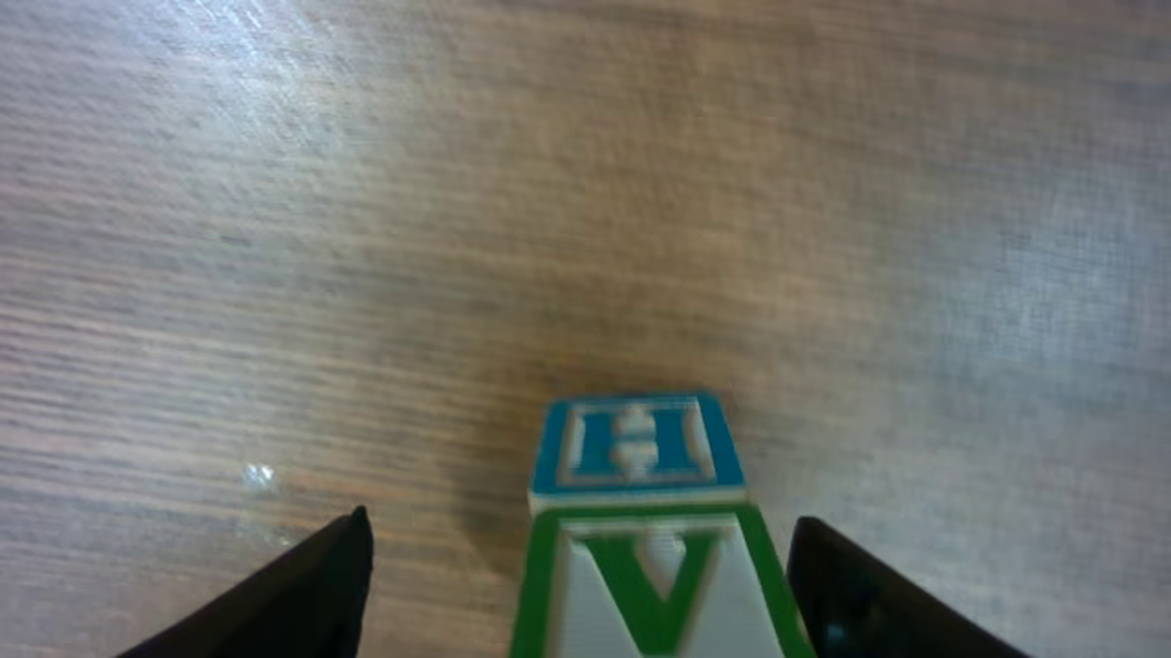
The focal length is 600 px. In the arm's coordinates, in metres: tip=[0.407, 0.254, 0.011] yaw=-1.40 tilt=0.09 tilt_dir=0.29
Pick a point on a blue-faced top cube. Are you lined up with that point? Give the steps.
Blue-faced top cube: pixel (635, 448)
Spot straight below the gripper: (580, 475)
Gap right in the image ≈ 0.008 m
Gap up in the image ≈ 0.019 m
Image right, in the arm's axes = (cos(yaw), sin(yaw)) = (cos(-1.40), sin(-1.40)) = (0.170, -0.985)
Image up, in the arm's axes = (-sin(yaw), cos(yaw)) = (0.985, 0.170)
Move = gap right × image right + gap up × image up = 0.008 × (0.170, -0.985) + 0.019 × (0.985, 0.170) = (0.020, -0.005) m
New position = tip + move = (0.407, 0.254) + (0.020, -0.005) = (0.427, 0.249) m
Distance to move = √(0.020² + (-0.005)²) = 0.021 m
Lined up (within 0.02 m)? 0.021 ≥ 0.02, so no
